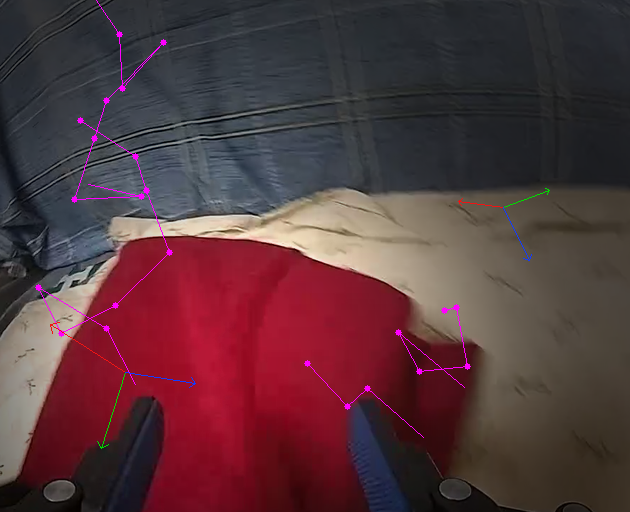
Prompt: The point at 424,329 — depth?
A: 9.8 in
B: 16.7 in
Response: A: 9.8 in

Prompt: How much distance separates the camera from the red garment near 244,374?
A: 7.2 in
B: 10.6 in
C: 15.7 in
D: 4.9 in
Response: A: 7.2 in

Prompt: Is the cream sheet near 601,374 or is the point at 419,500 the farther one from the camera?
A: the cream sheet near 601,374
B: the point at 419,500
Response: A: the cream sheet near 601,374

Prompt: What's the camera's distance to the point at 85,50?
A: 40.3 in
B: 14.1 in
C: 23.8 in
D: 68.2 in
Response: B: 14.1 in

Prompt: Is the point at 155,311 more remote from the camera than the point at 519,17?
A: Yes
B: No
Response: B: No

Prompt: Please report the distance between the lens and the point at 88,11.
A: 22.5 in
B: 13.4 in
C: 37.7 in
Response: B: 13.4 in

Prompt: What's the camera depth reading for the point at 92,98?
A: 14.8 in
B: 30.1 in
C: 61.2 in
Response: A: 14.8 in

